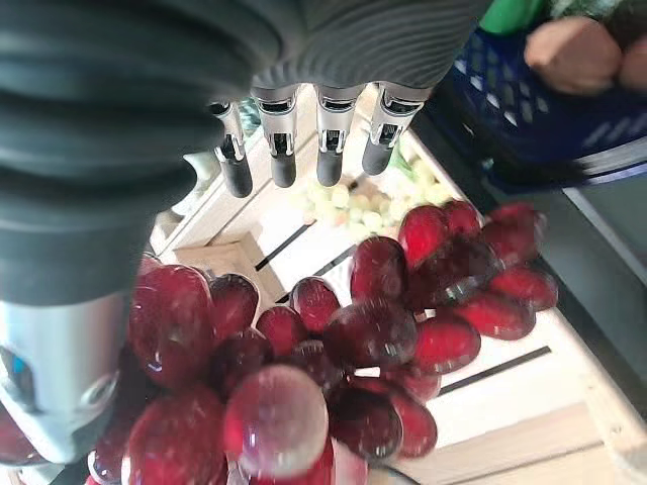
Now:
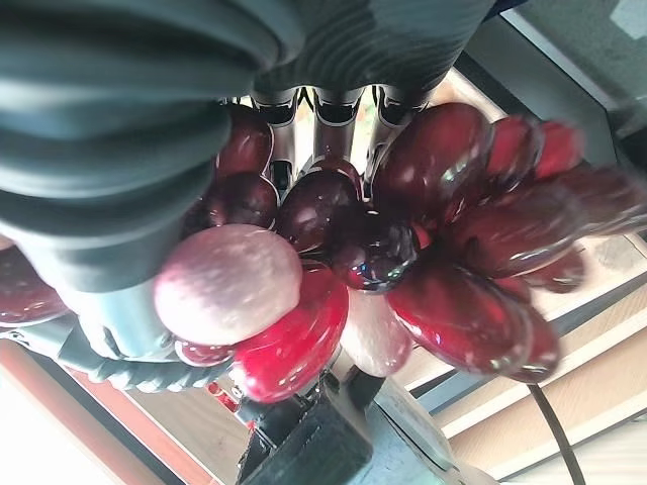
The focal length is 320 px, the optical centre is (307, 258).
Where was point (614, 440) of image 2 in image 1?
out of view
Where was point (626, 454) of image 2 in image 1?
out of view
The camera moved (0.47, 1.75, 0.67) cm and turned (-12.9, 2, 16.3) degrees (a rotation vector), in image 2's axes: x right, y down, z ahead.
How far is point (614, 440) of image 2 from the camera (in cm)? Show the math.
Match in image 1: out of view, so can't triangulate
Estimated depth ≈ 34.0 cm
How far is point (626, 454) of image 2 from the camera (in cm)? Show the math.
Match in image 1: out of view, so can't triangulate
Estimated depth ≈ 32.2 cm
